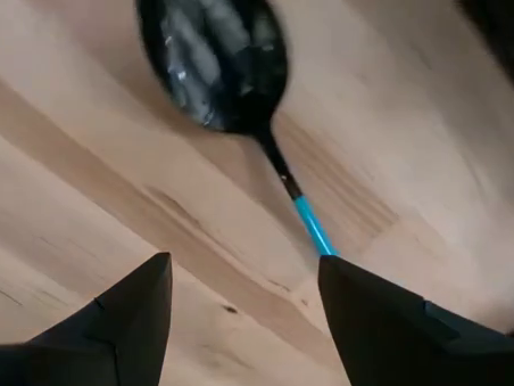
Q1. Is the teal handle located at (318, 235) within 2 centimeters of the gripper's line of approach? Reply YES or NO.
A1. NO

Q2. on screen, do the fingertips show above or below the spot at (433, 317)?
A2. The fingertips appear above the spot at (433, 317) in the picture.

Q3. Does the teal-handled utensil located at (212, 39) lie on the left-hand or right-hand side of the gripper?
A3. Confirmed: left.

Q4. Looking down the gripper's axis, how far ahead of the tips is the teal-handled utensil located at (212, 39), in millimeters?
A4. 22 millimeters more.

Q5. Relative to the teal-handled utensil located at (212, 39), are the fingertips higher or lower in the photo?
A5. In the photo, the fingertips appear lower than the teal-handled utensil located at (212, 39).

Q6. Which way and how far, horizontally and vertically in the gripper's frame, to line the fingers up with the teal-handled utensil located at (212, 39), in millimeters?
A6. The gripper should go 13 millimeters to the left and 63 millimeters up.

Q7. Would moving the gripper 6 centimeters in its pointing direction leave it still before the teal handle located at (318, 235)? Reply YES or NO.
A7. NO

